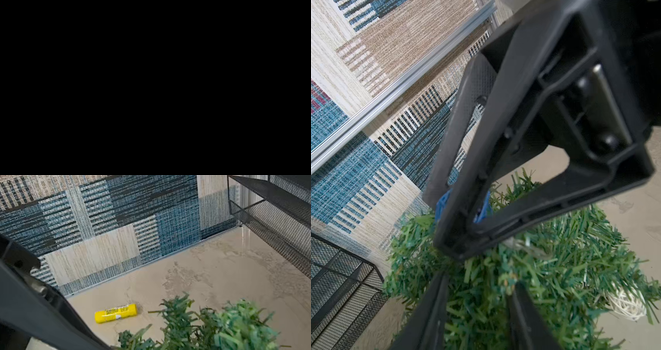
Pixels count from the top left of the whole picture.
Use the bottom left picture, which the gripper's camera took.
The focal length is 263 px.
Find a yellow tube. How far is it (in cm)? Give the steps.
Position in the image: (117, 313)
Edge pixels: (94, 319), (138, 309)
Size in the image = √((138 - 94)² + (319 - 309)²) = 45 px
Actual size ≈ 10.6 cm
Depth = focal length × actual size / size in the image = 263 × 10.6 / 45 = 62.0 cm
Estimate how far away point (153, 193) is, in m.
0.73
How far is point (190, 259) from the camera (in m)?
0.74
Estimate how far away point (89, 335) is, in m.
0.12
